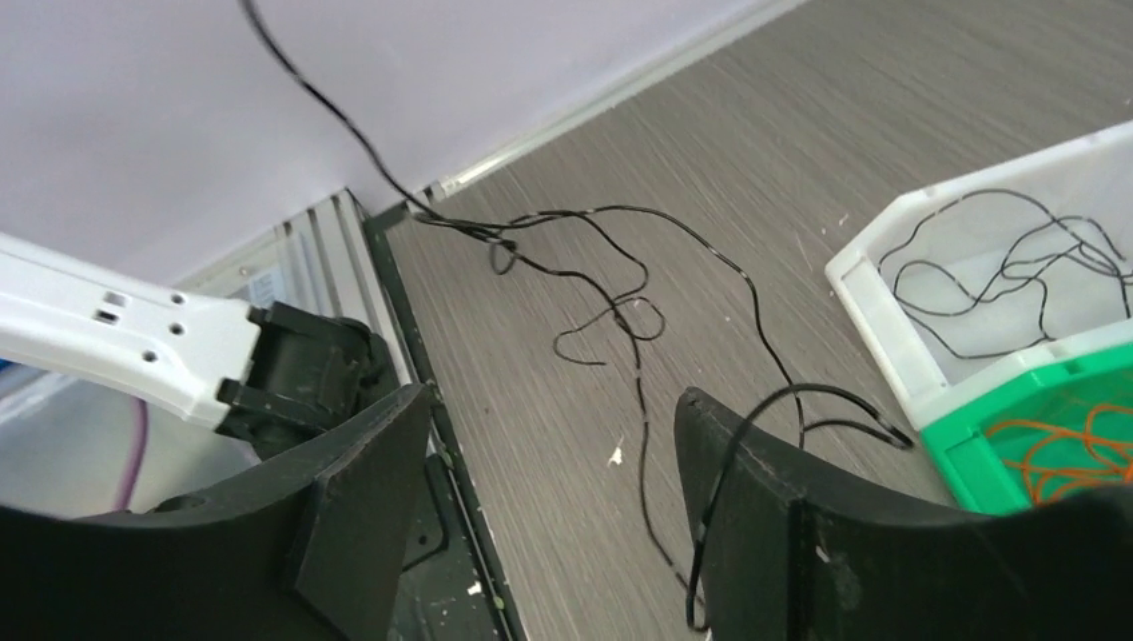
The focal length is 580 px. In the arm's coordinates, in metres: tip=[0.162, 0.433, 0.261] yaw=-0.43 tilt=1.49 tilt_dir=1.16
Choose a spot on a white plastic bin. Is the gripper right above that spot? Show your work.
White plastic bin: at (965, 219)
Going straight down, the gripper lands at: (665, 584)
Offset right in the image ≈ 0.212 m
Offset up in the image ≈ 0.184 m
Image right, in the arm's axes = (cos(yaw), sin(yaw)) = (cos(-0.43), sin(-0.43)) = (0.909, -0.417)
Image up, in the arm's axes = (-sin(yaw), cos(yaw)) = (0.417, 0.909)
Move = offset right × image right + offset up × image up = 0.212 × (0.909, -0.417) + 0.184 × (0.417, 0.909) = (0.269, 0.079) m
Target = tip + move = (0.162, 0.433) + (0.269, 0.079) = (0.431, 0.512) m
Length of the move = √(0.269² + 0.079²) = 0.280 m
Lined up (within 0.02 m)? 0.280 ≥ 0.02, so no
